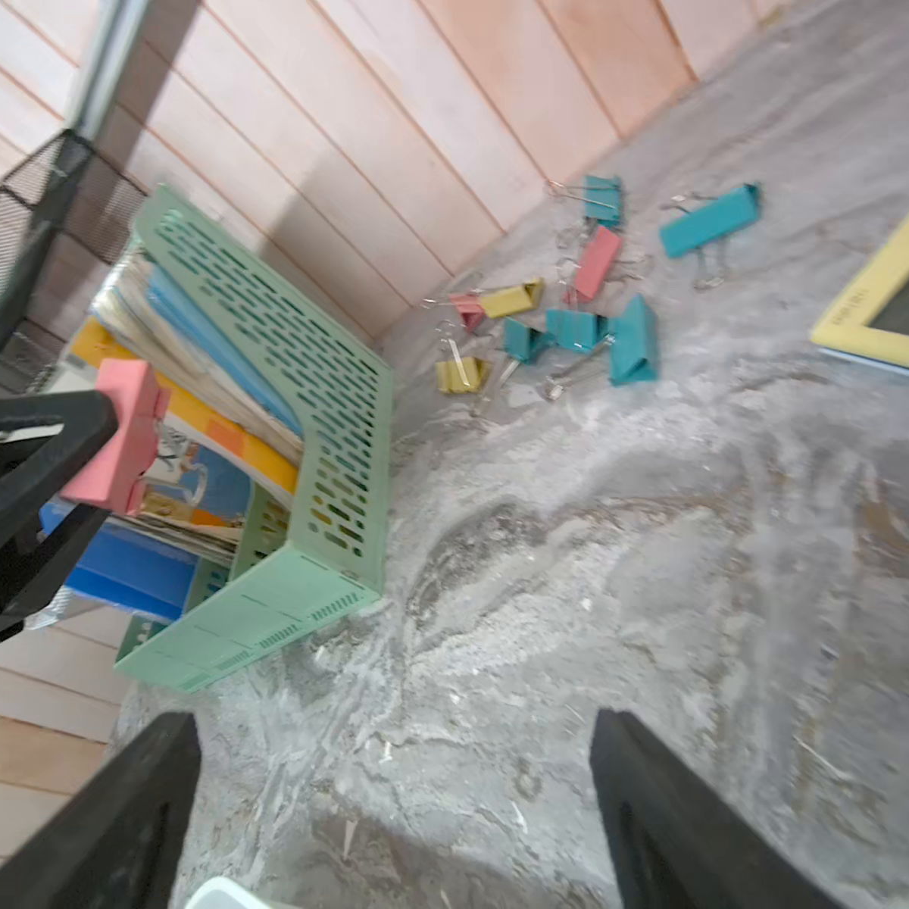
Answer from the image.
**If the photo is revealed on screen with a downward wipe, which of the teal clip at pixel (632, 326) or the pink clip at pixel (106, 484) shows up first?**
the teal clip

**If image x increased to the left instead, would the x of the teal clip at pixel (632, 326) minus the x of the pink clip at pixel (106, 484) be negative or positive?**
negative

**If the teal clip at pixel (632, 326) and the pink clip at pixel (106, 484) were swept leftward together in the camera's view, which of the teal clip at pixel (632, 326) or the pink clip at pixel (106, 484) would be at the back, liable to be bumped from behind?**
the teal clip

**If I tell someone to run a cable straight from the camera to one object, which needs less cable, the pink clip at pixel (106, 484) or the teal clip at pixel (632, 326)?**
the pink clip

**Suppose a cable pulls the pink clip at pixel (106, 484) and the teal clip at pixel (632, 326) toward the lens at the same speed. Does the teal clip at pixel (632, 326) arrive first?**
no

